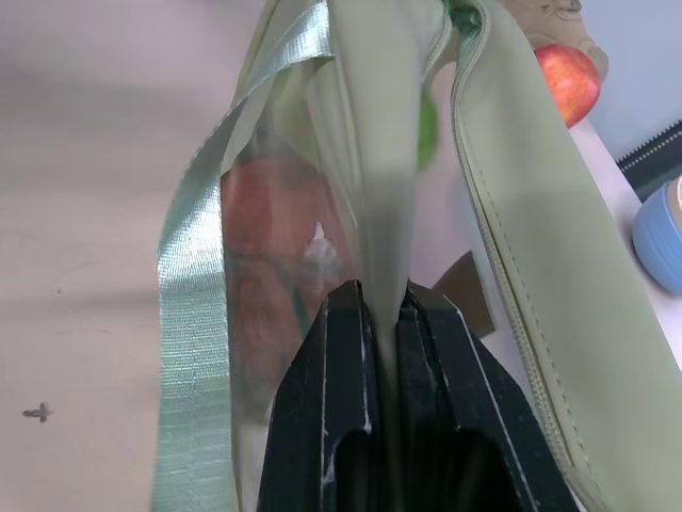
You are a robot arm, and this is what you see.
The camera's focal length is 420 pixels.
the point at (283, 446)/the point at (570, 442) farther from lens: the point at (570, 442)
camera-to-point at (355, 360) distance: 64 mm
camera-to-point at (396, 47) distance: 91 mm
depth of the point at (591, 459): 87 mm
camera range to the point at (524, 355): 97 mm
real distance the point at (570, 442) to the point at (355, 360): 58 mm
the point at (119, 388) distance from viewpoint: 169 mm
